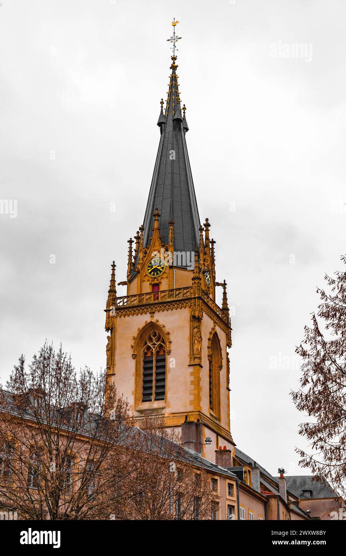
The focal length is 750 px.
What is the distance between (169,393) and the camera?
224 ft

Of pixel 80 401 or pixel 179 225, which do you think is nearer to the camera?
pixel 80 401

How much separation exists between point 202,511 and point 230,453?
22.0 metres

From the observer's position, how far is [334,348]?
2392cm

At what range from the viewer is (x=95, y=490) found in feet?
104

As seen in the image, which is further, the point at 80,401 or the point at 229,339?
the point at 229,339

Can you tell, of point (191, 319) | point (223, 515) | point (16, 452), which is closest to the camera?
point (16, 452)

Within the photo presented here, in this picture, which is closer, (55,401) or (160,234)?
(55,401)

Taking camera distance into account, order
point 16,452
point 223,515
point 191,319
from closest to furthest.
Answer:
point 16,452 → point 223,515 → point 191,319

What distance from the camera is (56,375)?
34188mm

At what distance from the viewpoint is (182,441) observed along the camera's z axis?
6325 centimetres

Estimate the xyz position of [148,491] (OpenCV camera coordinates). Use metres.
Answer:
(-1.24, 10.94, 38.78)

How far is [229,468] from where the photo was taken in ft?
208

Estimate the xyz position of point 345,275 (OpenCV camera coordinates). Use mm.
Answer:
(5702, -86, 24938)

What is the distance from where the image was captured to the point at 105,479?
109 feet

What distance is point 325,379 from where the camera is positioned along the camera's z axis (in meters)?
23.6

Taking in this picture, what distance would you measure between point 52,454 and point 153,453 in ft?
38.3

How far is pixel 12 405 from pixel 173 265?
4150cm

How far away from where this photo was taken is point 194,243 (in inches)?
3014

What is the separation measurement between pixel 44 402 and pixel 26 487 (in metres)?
4.26

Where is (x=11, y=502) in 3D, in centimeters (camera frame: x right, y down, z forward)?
(-684, 950, 3192)

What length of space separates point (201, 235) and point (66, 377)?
4413 cm

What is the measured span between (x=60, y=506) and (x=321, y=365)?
1354cm
